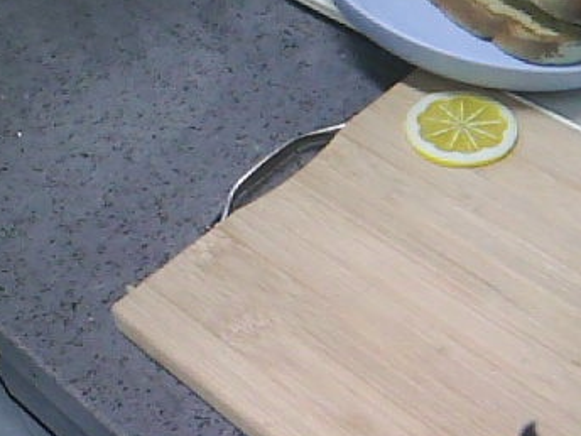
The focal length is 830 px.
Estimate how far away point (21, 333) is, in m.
0.378
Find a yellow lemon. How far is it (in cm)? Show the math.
Location: (458, 129)
Edges: (406, 129), (517, 129)
Apparent span = 517 - 406 = 111 px
Actual span ~ 5.8 cm
Depth = focal length * actual span / apparent span = 830 * 5.8 / 111 = 43.4 cm
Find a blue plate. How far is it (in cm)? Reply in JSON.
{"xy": [438, 49], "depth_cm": 43.4}
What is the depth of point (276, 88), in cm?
48.5
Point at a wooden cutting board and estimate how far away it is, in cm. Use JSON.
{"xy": [401, 310], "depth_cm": 36.7}
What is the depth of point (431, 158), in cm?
42.3
